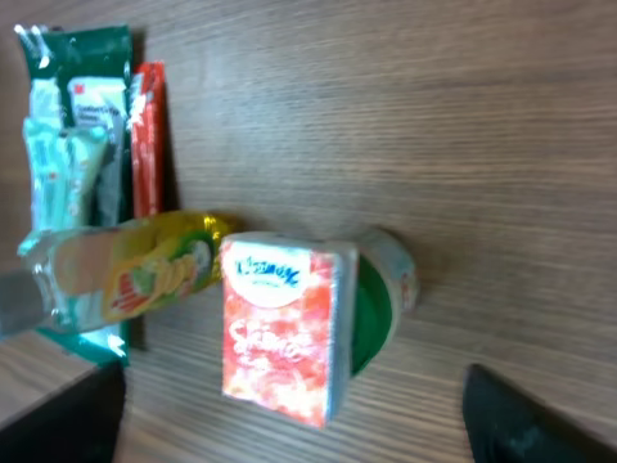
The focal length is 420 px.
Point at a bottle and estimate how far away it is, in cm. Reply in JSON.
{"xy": [99, 275], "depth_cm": 21.9}
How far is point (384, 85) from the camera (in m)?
0.243
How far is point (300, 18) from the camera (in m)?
0.262
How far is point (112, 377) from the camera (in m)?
0.086
